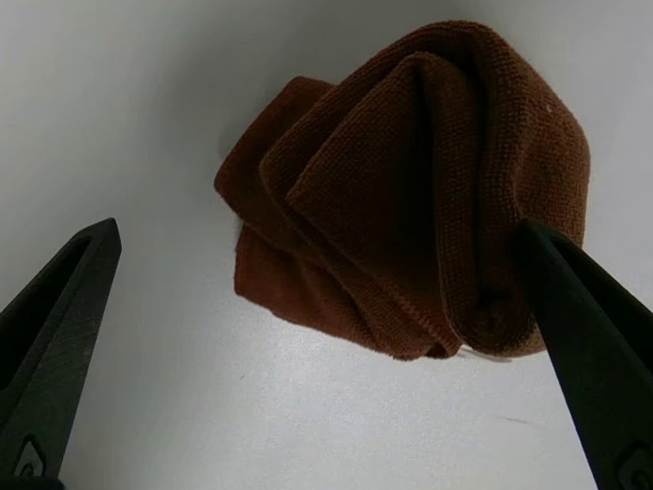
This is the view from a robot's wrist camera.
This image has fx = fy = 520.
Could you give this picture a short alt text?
A gripper's two black fingers beside a rumpled brown cloth on a pale, plain surface.

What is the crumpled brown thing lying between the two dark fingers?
It is a folded, bunched-up piece of cloth, like a small towel.

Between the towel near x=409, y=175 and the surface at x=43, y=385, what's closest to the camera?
The surface at x=43, y=385

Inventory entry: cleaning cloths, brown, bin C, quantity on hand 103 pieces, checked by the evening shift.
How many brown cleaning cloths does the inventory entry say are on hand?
103 pieces

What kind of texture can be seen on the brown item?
It has a fuzzy, finely ribbed texture made of tiny loops or bumps.

